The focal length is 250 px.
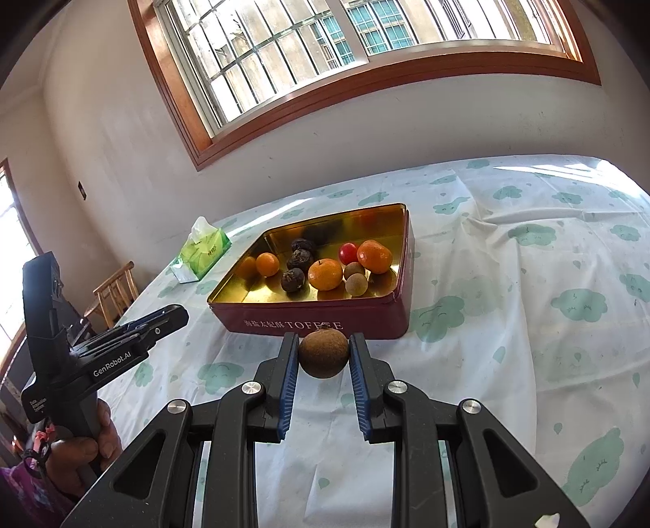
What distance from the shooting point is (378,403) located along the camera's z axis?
2.70 inches

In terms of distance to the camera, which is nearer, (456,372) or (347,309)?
(456,372)

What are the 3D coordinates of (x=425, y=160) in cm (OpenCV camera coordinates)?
(28.9, -33.0, 61.4)

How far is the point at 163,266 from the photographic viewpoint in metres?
1.58

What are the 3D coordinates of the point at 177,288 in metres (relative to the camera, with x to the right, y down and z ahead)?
(-0.340, 0.028, 0.507)

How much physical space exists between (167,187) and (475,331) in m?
1.36

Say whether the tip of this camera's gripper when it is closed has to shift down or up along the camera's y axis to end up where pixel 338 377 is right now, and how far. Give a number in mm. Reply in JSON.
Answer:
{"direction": "down", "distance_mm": 49}

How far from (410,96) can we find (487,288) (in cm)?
58.5

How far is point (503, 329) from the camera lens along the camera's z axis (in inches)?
6.31

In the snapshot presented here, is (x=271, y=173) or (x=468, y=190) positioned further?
(x=271, y=173)

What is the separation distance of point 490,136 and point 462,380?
26.26 inches

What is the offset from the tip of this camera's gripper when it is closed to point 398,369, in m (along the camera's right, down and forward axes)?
(0.059, 0.038, 0.056)

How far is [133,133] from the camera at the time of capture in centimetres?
86.4

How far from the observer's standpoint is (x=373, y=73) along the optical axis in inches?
19.52

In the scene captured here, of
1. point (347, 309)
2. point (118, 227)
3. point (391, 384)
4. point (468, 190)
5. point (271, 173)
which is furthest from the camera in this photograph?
point (118, 227)

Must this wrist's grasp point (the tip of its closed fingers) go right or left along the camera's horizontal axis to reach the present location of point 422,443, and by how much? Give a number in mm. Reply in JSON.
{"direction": "right", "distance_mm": 24}

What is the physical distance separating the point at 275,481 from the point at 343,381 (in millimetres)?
102

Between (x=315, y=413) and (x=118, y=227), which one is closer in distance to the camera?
(x=315, y=413)

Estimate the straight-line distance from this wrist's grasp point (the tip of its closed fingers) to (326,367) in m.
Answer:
0.02

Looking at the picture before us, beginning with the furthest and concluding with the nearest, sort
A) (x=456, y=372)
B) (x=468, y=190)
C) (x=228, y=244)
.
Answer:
(x=228, y=244)
(x=468, y=190)
(x=456, y=372)

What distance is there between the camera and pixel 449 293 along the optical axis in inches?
8.55

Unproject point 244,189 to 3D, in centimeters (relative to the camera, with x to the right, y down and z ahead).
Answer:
(-31.5, -34.3, 90.8)

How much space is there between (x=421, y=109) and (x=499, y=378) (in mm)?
667

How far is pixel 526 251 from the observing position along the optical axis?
21.7 cm

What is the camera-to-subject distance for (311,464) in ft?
0.47

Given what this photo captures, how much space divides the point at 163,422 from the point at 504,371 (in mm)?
189

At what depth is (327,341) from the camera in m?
0.11
